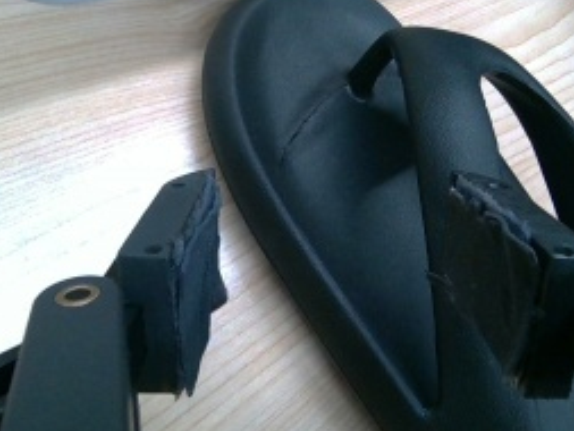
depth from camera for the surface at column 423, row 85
15.8 cm
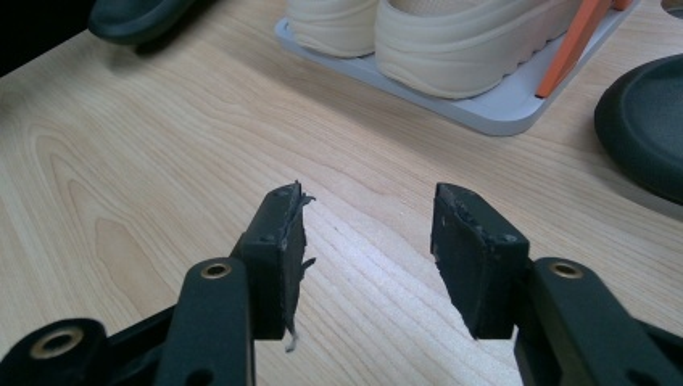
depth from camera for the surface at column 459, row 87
20.9 cm
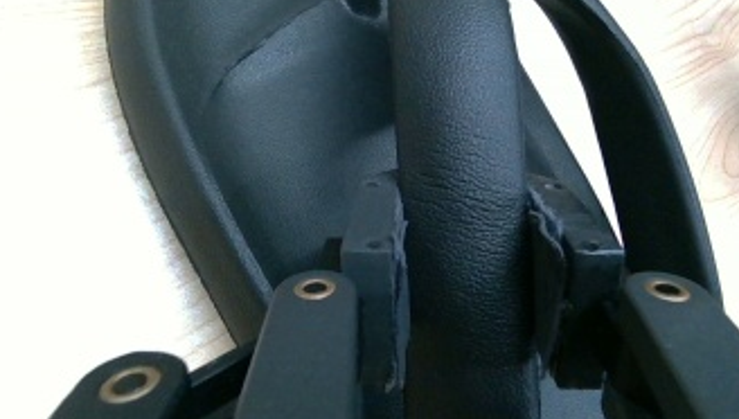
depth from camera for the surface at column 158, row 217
12.1 cm
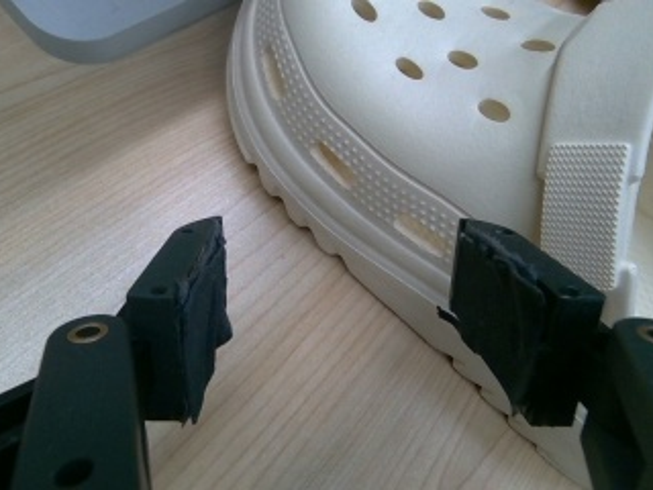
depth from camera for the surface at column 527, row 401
8.2 cm
